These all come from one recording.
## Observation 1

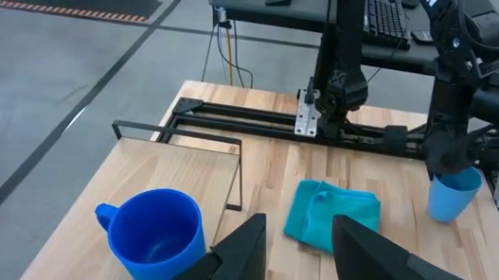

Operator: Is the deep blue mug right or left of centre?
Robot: left
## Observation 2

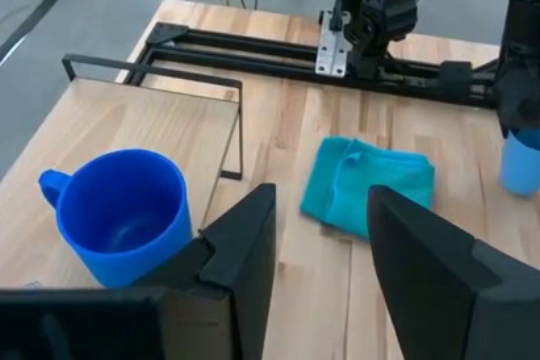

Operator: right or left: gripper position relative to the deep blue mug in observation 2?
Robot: right
